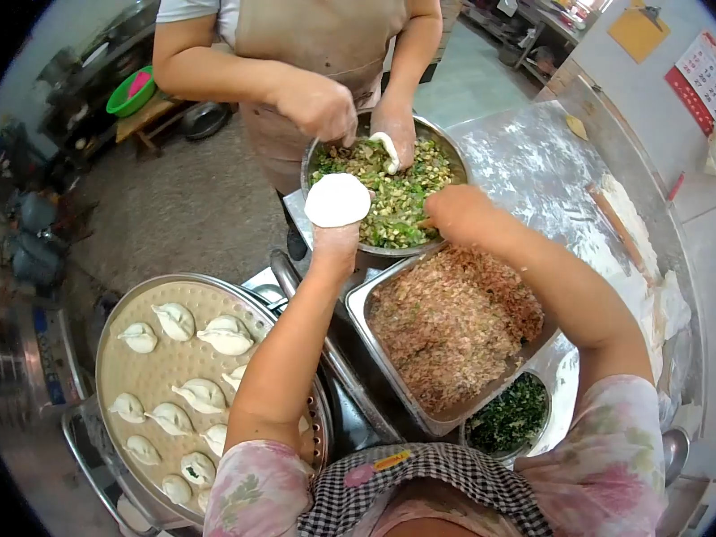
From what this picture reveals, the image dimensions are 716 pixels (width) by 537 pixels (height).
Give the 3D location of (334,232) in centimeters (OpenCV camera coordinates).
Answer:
(-2.6, -4.0, 30.3)

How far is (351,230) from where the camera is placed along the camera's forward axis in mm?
306

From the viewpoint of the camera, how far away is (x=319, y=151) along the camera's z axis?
435mm

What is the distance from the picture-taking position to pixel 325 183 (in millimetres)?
319

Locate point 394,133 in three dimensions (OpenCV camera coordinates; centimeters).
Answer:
(5.4, -20.8, 38.6)

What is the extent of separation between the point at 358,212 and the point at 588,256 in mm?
614

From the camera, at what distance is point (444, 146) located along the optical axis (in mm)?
458

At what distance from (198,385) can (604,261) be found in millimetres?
941

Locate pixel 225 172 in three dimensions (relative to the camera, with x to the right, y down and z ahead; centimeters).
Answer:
(-53.7, -38.1, 96.5)

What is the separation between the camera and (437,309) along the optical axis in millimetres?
429

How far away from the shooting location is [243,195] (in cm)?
101.8

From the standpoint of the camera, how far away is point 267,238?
109.1cm

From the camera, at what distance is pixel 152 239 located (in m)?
0.930

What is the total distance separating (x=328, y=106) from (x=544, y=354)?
1.941ft

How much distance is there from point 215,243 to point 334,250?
90.1cm

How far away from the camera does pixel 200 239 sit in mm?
969

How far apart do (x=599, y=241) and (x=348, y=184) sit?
685 millimetres

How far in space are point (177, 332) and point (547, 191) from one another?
2.728 feet
